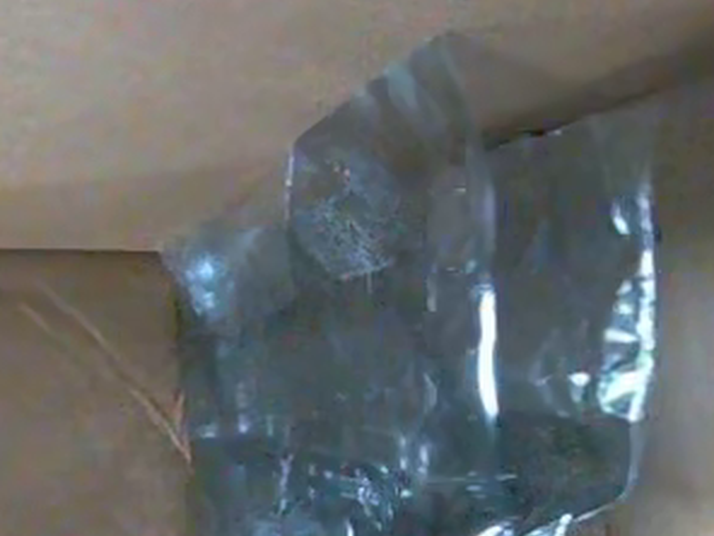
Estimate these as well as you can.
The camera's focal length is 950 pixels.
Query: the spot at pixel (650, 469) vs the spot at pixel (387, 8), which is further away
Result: the spot at pixel (650, 469)
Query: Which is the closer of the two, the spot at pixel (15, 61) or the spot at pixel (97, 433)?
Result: the spot at pixel (15, 61)
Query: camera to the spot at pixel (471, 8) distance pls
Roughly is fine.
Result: 0.16 meters
